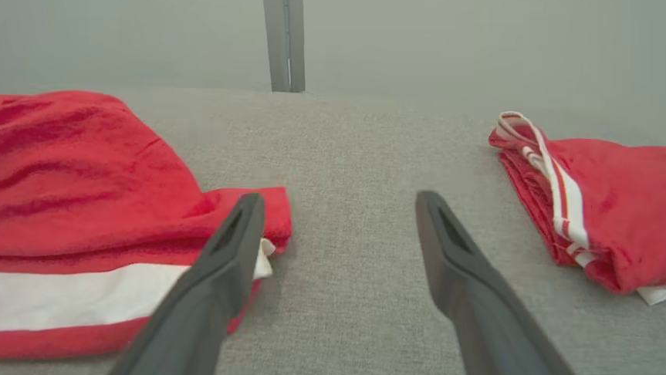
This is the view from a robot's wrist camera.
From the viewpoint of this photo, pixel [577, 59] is 0.690 m away.
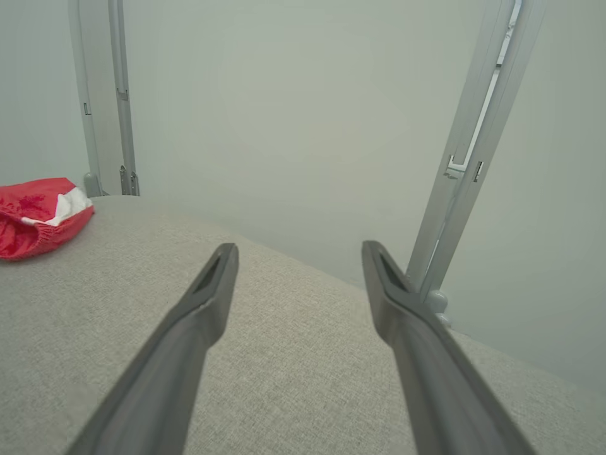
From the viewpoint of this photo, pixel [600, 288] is 0.482 m away.
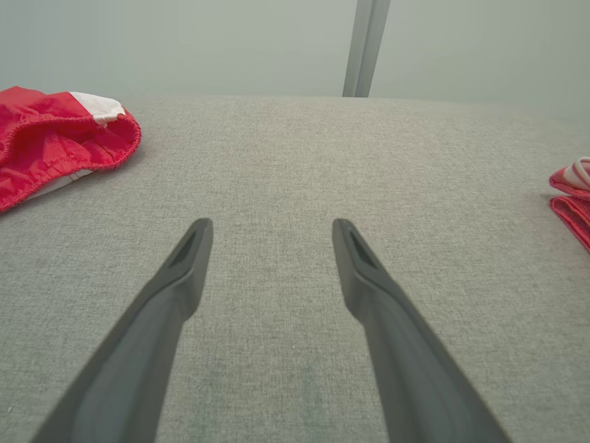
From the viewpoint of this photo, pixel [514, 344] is 0.180 m away.
